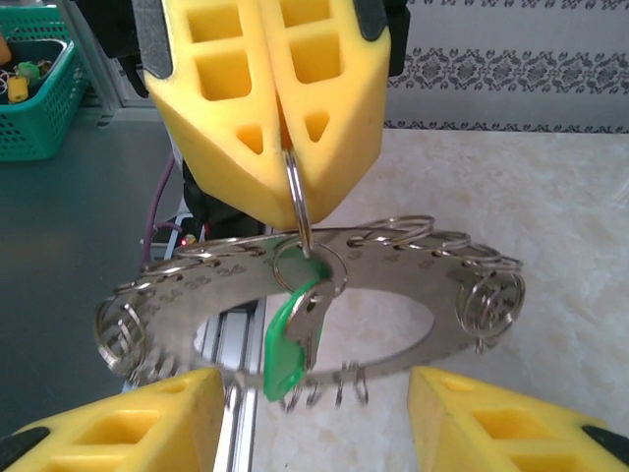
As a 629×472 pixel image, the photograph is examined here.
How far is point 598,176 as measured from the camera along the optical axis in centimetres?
57.9

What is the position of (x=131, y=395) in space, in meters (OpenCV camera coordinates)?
(-0.036, 0.031, 0.076)

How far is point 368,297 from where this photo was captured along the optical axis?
438 mm

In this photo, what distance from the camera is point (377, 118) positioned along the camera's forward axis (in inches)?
3.42

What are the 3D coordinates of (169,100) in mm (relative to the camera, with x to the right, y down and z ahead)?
(-28, -27, 74)

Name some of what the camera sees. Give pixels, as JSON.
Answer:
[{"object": "keyring", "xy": [393, 261]}]

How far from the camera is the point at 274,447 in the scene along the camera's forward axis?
33.9cm

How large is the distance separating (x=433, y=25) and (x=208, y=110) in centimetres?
62.7

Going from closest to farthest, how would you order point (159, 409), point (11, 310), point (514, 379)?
point (159, 409) < point (514, 379) < point (11, 310)

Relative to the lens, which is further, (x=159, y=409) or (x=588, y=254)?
(x=588, y=254)

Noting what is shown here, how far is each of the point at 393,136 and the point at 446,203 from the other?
16.2cm

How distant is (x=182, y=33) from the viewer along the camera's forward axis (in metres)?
0.077

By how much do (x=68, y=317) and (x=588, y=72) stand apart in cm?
84.2

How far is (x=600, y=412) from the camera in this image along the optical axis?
363 mm

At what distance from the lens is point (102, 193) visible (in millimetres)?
533

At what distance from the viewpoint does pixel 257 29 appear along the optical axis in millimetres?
77

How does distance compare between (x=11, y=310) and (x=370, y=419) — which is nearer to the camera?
(x=370, y=419)

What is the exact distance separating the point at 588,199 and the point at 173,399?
0.639m
